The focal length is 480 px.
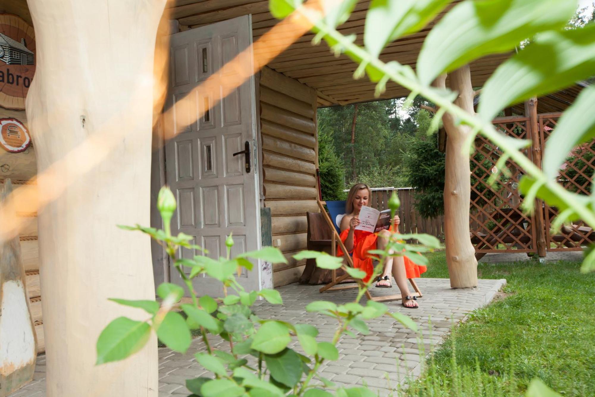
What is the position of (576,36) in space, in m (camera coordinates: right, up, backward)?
(0.14, 0.08, -0.25)

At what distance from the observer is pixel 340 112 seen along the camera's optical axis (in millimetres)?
26656

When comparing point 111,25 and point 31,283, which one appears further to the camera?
point 31,283

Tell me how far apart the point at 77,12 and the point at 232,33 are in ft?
10.3

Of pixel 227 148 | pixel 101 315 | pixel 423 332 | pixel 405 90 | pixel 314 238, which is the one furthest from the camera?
pixel 405 90

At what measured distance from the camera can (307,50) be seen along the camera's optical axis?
219 inches

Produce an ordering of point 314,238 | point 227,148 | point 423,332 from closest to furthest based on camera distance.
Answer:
point 423,332
point 227,148
point 314,238

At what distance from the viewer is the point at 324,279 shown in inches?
236

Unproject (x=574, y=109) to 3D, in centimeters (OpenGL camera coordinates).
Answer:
(15, 5, -26)

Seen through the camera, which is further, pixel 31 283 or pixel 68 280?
pixel 31 283

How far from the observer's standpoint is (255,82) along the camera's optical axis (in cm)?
594

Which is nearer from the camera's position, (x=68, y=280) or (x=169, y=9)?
(x=68, y=280)

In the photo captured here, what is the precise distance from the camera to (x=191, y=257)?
14.6 feet

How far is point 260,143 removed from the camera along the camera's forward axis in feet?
19.6

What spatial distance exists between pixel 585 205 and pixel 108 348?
41cm

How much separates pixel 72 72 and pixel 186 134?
137 inches

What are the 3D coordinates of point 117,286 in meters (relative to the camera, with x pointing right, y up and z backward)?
(-0.52, -0.25, -1.37)

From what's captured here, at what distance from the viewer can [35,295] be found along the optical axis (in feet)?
11.1

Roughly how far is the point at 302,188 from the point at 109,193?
562 cm

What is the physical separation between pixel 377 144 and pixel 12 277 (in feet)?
83.7

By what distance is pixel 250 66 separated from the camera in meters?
4.22

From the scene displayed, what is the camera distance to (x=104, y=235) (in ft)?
4.47

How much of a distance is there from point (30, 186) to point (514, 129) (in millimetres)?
7436
